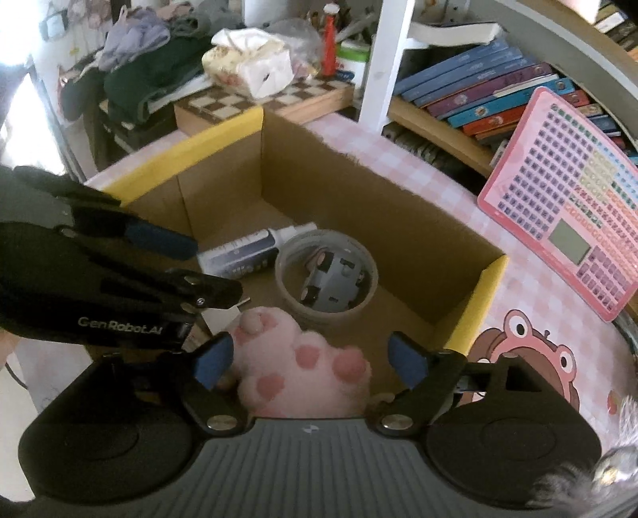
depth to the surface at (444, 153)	18.9 inches
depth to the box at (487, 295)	5.9 inches
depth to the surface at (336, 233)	10.0 inches
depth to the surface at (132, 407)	2.2 inches
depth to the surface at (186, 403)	2.4 inches
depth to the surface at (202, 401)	2.5 inches
